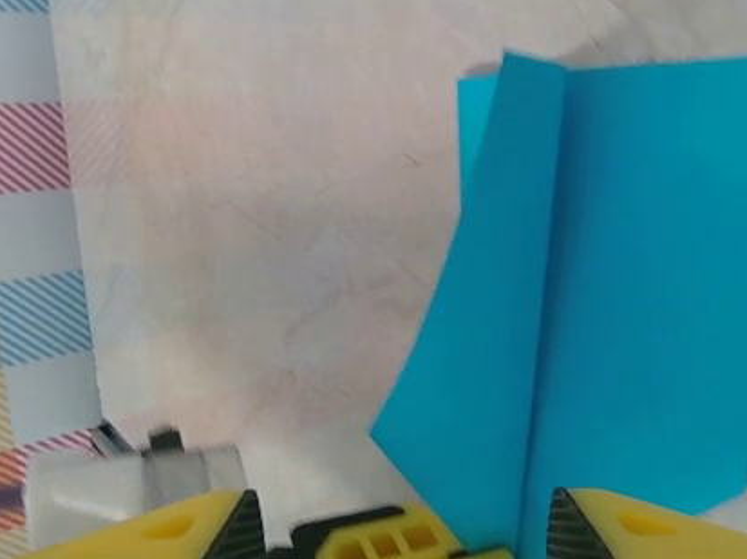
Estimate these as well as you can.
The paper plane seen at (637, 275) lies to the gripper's right.
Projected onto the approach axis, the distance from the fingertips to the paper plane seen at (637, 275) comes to 3.7in.
